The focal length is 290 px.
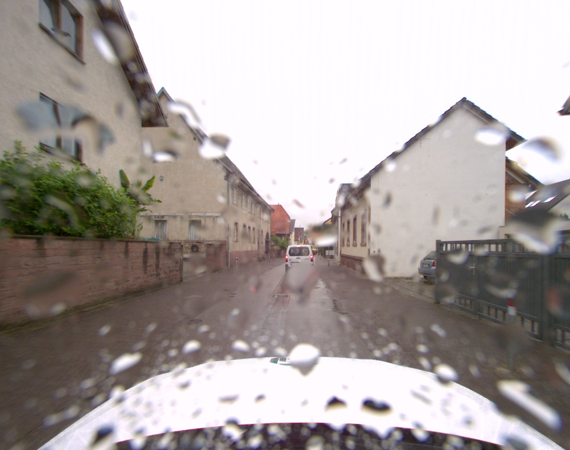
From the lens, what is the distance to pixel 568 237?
3977 mm

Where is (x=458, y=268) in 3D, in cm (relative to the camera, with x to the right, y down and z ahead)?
(421, 105, 688)

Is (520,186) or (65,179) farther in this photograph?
(520,186)

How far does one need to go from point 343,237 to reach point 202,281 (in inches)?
623

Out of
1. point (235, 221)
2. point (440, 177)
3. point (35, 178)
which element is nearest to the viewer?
point (35, 178)

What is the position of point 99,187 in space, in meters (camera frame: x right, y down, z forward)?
(-4.31, -0.84, 6.85)

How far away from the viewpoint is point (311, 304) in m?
7.65

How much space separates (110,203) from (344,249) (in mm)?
19942

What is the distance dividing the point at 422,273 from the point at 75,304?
1239cm

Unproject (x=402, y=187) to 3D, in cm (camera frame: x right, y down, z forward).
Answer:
(596, -184, 1474)

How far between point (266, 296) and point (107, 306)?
4.31 m

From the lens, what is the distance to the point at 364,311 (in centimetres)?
679

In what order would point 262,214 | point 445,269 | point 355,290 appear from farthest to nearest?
point 262,214 → point 355,290 → point 445,269

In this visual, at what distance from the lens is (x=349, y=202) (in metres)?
21.9

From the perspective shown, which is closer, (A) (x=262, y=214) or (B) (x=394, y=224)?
(B) (x=394, y=224)

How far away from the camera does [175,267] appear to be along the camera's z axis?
1108 cm

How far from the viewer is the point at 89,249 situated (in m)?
6.50

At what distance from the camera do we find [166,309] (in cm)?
659

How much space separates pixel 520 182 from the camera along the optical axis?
1649 centimetres

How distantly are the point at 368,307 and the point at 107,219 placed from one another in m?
6.71

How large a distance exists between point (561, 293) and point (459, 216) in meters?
11.9

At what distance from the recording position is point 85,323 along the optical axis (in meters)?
5.34

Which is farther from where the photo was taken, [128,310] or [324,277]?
[324,277]
